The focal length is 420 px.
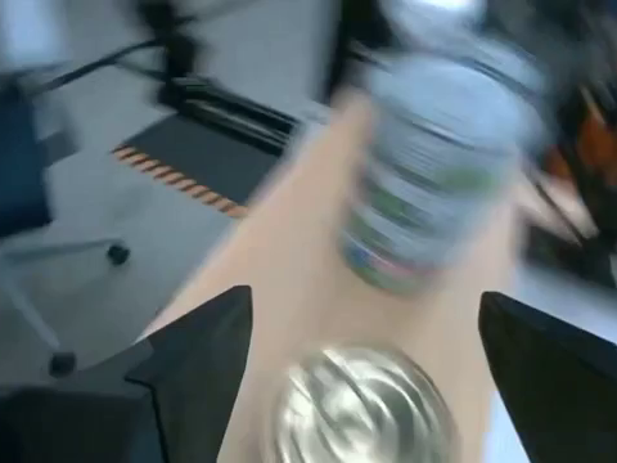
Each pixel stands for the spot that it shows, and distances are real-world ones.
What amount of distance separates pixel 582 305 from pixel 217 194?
1372 mm

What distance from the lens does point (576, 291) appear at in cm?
48.5

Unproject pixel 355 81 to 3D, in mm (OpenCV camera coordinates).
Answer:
(52, -166, 458)

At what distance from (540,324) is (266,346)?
177mm

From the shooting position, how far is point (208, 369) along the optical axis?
0.077 meters

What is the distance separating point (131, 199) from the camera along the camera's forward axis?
61.96 inches

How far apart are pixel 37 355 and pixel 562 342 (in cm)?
130.1

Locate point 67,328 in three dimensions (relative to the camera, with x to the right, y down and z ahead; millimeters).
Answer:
(-678, 274, 1204)

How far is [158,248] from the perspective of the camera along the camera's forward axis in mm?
1431

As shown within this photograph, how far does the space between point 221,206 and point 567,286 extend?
1.295 m

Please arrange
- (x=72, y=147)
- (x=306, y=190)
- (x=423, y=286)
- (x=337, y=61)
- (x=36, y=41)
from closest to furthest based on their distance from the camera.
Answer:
(x=423, y=286), (x=306, y=190), (x=337, y=61), (x=36, y=41), (x=72, y=147)

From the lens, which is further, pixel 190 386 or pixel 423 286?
pixel 423 286

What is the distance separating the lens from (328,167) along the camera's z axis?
0.346 m

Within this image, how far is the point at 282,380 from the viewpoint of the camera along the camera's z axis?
22.6 centimetres

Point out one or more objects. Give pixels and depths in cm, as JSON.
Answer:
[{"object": "shiny tin lid", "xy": [361, 405], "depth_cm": 17.7}]

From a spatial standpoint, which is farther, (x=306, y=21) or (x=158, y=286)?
(x=306, y=21)

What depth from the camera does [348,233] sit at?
263 millimetres

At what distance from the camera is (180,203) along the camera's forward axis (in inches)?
62.41
